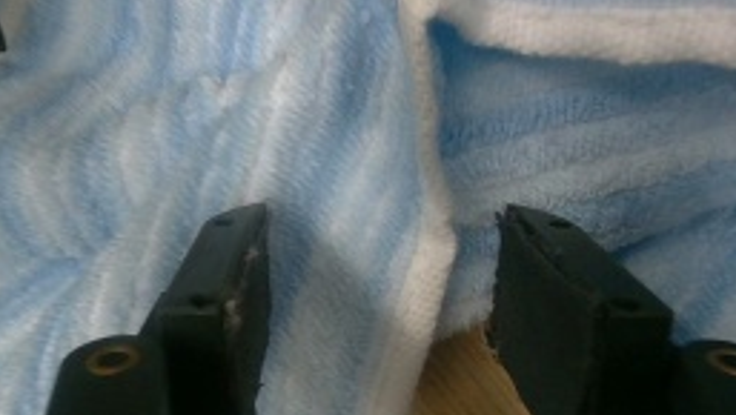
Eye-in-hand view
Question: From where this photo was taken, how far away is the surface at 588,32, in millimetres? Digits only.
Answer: 101

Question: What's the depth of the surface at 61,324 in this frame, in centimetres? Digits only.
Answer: 11.7

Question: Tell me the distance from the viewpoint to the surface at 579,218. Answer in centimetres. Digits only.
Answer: 10.7

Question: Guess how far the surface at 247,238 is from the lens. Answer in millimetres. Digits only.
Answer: 94

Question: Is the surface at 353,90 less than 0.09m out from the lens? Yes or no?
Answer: no

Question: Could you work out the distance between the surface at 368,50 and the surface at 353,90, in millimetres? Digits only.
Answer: 9

